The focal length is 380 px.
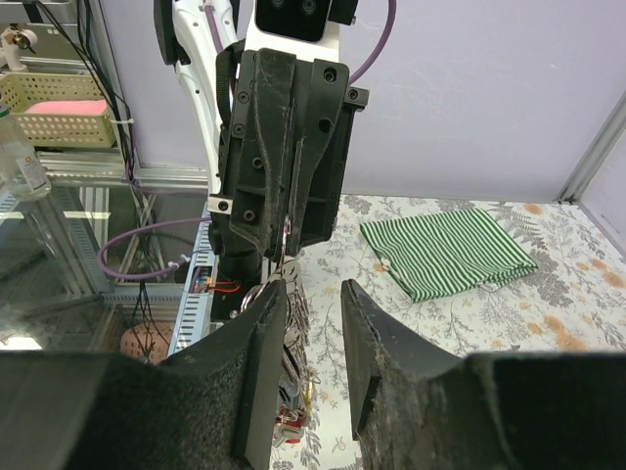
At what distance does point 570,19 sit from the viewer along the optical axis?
26.57 inches

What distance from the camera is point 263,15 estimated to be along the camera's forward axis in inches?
8.64

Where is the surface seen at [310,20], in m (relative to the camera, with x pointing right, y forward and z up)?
(-0.003, 0.221, 0.128)

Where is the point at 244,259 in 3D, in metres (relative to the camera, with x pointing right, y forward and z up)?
(-0.109, 0.576, -0.031)

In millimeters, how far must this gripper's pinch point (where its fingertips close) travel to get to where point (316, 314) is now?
448

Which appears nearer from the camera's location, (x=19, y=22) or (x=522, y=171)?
(x=19, y=22)

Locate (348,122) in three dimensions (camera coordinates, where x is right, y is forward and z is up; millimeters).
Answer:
(20, 240, 73)

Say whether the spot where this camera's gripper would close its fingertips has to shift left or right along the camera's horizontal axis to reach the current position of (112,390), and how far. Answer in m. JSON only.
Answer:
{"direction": "left", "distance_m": 0.017}

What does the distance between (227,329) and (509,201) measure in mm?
906

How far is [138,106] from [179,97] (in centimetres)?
8.4

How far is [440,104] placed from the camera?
2.528 ft

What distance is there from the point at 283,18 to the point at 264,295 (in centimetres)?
17.5

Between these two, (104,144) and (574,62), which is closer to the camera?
(574,62)

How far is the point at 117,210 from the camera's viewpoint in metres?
0.728

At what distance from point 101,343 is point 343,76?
1.625ft

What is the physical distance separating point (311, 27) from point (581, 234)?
2.681 ft

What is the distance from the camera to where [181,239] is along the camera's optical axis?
2.246 ft

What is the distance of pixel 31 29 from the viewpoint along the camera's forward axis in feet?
3.446

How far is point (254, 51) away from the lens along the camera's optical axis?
21.1 centimetres

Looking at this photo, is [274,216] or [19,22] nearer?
[274,216]

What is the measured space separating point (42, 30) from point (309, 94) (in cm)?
126.1

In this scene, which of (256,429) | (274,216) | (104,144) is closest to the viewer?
(256,429)

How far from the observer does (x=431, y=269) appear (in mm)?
667

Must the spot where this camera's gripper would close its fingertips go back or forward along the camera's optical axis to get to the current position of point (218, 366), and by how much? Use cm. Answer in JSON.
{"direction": "back", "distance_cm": 8.2}

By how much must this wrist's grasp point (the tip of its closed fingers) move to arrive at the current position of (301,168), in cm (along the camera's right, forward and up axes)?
(-0.6, 2.9, 5.1)

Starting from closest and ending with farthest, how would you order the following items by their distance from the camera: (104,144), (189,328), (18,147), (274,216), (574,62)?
(274,216) < (189,328) < (18,147) < (574,62) < (104,144)

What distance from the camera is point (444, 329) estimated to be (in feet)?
1.935
